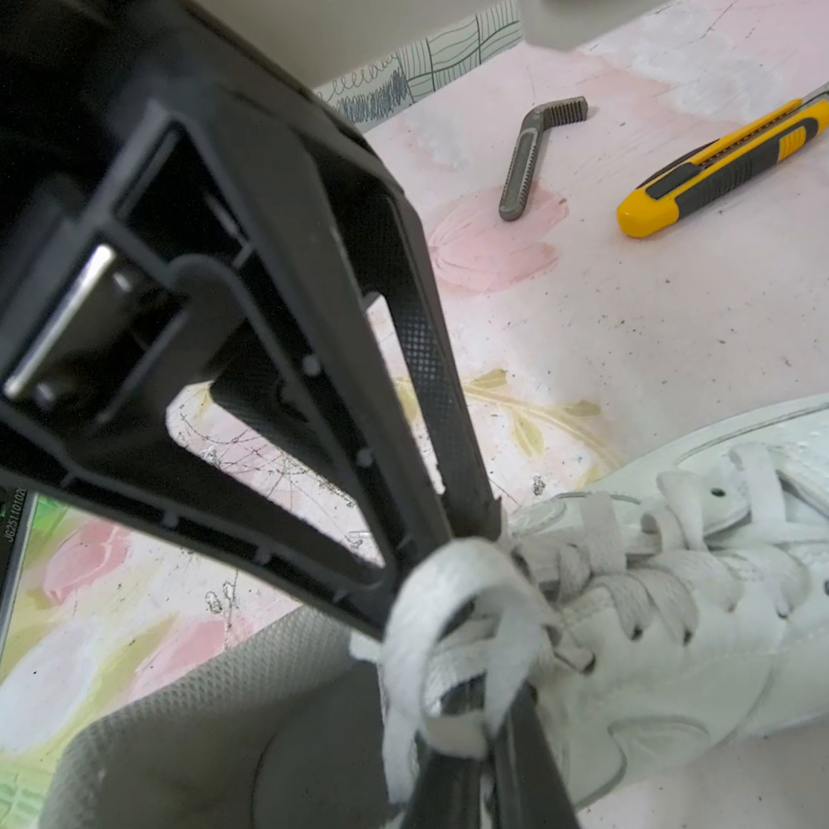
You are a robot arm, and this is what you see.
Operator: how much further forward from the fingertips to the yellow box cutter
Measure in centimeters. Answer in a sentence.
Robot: Depth-wise, along the approach, the yellow box cutter lies in front of the fingers by 26.3 centimetres.
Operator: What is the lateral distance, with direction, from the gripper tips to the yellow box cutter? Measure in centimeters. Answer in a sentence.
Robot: With respect to the gripper tips, the lateral displacement of the yellow box cutter is 13.7 centimetres right.
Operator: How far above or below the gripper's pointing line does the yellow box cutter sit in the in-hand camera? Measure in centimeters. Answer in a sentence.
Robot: The gripper-frame vertical offset from the gripper line to the yellow box cutter comes out to 8.0 centimetres up.
